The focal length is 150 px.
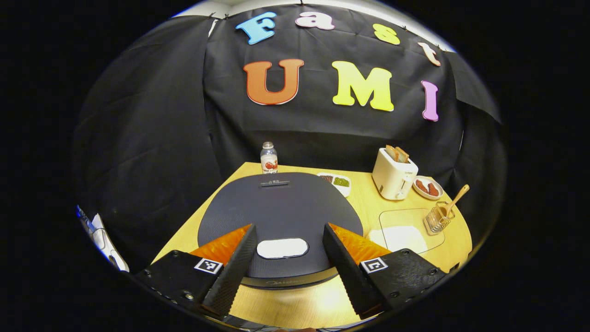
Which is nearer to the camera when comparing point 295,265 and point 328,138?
point 295,265

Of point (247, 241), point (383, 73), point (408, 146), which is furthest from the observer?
point (408, 146)

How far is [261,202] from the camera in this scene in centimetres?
21.4

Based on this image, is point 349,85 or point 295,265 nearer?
point 295,265

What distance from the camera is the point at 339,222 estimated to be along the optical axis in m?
0.173

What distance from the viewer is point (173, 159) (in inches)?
22.82

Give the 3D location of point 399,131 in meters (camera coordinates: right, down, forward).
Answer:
(0.617, -0.242, 0.669)

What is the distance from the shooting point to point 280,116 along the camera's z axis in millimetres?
719

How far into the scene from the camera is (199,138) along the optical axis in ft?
2.296

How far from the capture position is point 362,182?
1.974 feet

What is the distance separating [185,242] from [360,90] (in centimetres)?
102.3

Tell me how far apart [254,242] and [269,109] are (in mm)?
725

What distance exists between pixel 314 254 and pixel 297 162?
0.715m

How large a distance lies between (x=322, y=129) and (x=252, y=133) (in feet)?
1.249

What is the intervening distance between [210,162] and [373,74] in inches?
44.04

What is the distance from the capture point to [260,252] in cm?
12.9

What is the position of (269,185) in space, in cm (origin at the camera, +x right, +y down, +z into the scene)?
(-4.4, 3.5, 25.9)

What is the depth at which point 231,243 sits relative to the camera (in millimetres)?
104

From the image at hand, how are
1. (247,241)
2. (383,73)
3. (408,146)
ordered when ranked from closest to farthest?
(247,241) → (383,73) → (408,146)

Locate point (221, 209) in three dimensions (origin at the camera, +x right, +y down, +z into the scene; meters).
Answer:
(-0.110, 0.072, 0.199)

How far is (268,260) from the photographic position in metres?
0.120

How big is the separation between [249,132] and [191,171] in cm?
42.6

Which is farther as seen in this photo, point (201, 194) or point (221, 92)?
point (201, 194)
